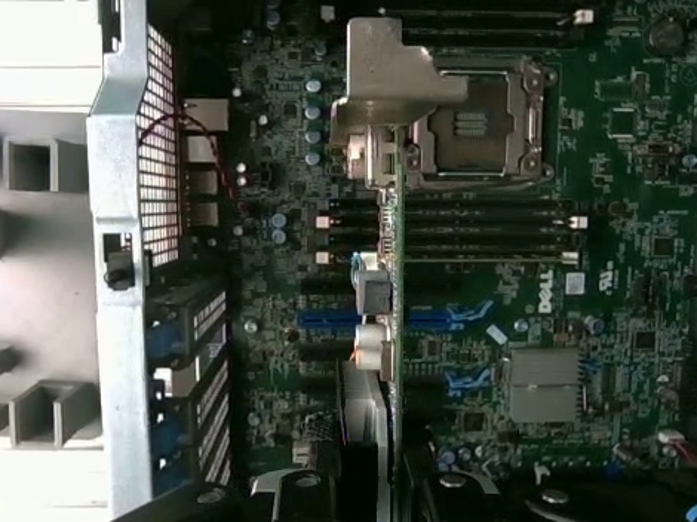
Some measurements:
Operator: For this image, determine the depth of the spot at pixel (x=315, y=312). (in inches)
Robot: Looks like 13.9 inches.
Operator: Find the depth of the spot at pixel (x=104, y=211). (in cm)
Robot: I'd estimate 19.7 centimetres.
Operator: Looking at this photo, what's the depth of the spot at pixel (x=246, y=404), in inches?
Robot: About 14.2 inches.
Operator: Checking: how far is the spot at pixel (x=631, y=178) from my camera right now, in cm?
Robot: The depth is 35.4 centimetres.
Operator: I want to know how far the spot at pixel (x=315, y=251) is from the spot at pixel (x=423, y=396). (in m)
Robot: Roughly 0.113 metres in a straight line.
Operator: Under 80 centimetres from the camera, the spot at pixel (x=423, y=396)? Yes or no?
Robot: Yes
